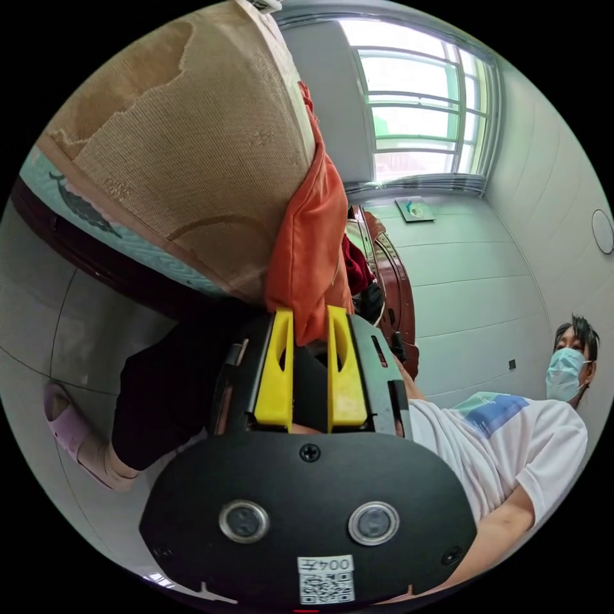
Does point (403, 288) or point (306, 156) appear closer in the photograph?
point (306, 156)

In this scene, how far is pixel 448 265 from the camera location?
6.366 feet

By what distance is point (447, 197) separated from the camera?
2.286 meters

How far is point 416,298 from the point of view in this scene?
194.8cm

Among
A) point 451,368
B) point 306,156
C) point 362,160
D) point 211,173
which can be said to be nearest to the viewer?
point 211,173

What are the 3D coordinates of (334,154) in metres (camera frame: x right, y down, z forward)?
(0.354, -2.287, 2.000)

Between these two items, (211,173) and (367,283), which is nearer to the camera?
(211,173)

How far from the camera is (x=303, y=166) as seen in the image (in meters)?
0.170

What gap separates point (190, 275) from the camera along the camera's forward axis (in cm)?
24.5

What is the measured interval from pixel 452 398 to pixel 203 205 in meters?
2.358

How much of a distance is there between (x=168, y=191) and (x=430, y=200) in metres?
3.652

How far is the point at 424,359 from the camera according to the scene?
67.14 inches

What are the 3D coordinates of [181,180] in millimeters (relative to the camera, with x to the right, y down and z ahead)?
(-116, -119, 111)

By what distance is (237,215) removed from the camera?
178mm

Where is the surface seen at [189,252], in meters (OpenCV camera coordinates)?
(-0.150, -0.074, 0.188)

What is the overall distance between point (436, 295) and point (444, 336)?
0.498m

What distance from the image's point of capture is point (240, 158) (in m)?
0.125

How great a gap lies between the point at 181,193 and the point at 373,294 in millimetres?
1300

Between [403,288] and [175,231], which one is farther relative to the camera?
[403,288]

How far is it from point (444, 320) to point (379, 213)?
1909mm

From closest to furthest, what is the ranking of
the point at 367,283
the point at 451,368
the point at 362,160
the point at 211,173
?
the point at 211,173, the point at 367,283, the point at 451,368, the point at 362,160

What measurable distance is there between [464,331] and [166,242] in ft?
8.119

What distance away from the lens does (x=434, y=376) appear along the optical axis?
161.6 cm
